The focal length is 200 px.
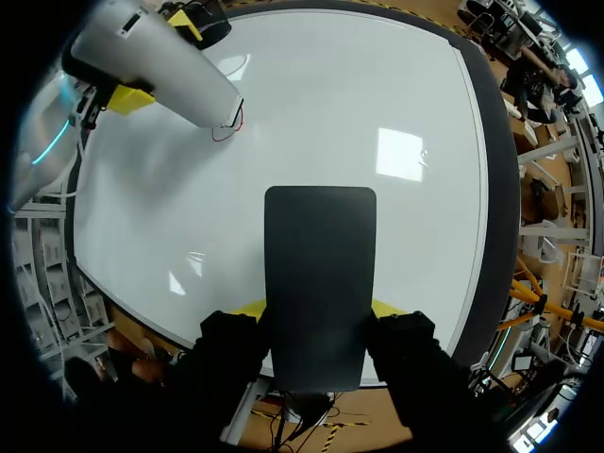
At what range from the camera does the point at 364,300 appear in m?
0.09

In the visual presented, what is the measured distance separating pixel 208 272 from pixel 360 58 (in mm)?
338

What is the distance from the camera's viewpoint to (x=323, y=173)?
0.648 ft

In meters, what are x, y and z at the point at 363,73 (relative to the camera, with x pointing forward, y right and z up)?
(0.192, 0.064, 0.196)

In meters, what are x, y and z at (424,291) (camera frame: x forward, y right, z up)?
(0.195, 0.127, -0.073)

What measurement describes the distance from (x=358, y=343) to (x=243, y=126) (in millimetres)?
234

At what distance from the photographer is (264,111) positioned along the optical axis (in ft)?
0.65

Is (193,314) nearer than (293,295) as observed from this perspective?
No

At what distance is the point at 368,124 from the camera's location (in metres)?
0.19

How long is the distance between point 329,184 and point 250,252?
4.30 inches

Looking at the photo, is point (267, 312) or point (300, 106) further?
point (300, 106)

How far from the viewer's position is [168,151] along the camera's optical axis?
20.6cm

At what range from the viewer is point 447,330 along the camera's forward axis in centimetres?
19.4

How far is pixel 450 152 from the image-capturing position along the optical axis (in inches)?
7.44

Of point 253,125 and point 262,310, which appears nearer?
point 262,310

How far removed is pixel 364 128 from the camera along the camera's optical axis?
19.4 centimetres

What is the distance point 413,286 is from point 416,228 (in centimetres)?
6.4

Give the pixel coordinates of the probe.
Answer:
(161,66)

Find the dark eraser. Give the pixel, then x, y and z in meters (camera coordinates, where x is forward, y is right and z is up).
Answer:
(320, 283), at (0.087, 0.003, -0.025)
